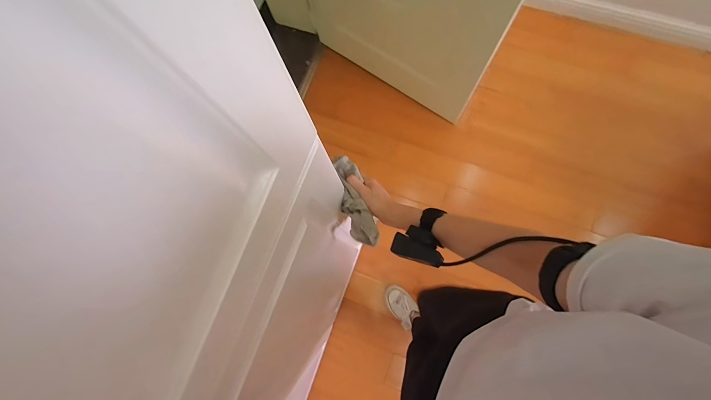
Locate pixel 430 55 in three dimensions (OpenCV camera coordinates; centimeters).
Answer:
(30.3, -58.5, 124.5)

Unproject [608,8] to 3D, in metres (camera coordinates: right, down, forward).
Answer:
(1.214, -0.920, 1.472)

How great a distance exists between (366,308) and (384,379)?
0.288 meters

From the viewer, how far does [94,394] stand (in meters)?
0.163

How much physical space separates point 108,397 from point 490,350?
28.0cm

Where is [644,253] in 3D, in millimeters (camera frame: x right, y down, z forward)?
(199, 37, 211)

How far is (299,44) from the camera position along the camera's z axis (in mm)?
1783

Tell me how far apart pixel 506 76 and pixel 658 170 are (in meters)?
0.829

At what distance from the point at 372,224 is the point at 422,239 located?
0.104 m

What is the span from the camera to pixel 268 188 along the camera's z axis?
21.9 centimetres

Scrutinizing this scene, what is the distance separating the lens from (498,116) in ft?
5.033

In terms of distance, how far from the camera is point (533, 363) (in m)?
0.219

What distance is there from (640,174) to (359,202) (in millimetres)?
1658

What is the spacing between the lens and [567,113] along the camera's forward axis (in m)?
1.560

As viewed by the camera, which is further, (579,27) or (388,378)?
(579,27)

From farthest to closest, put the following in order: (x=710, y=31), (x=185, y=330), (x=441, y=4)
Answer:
(x=710, y=31) > (x=441, y=4) > (x=185, y=330)

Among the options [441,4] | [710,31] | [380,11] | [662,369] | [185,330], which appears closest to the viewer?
[662,369]

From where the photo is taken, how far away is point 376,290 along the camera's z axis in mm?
1373

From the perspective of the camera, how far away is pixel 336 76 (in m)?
1.595

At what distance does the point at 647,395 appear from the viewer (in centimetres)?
14.8

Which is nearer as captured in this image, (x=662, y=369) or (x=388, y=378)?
(x=662, y=369)

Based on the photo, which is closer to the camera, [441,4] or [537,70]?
[441,4]

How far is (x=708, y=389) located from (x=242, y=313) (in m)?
0.275
